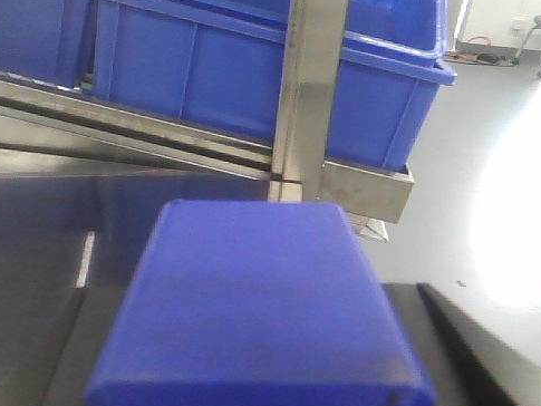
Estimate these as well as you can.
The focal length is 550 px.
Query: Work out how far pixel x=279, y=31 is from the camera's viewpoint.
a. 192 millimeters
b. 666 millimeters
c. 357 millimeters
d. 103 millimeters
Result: b
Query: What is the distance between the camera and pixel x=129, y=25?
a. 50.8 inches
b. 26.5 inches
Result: b
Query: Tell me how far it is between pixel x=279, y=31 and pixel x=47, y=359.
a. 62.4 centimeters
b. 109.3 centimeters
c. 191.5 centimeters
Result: a
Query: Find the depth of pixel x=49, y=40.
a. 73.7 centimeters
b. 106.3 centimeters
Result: a
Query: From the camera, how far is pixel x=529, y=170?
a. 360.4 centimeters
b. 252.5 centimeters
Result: b
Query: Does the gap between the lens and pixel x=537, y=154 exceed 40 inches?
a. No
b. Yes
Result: b
